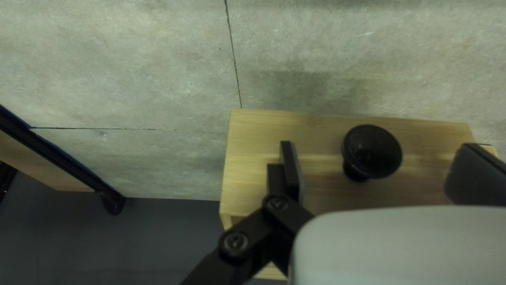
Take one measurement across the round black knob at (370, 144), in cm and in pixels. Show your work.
Physical size ≈ 3.2 cm
Opposite edges: (368, 124), (374, 178)
Size in the image = sqrt((374 - 368)^2 + (178 - 124)^2) = 54 px
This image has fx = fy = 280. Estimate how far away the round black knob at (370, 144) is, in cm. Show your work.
Distance = focal length * physical size / size in the image = 280 * 3.2 / 54 = 16.6 cm
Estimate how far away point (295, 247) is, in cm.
7.5
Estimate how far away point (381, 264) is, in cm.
6.6
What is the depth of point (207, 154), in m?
0.443
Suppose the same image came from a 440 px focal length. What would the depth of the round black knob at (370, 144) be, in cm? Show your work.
Distance = focal length * physical size / size in the image = 440 * 3.2 / 54 = 26.1 cm
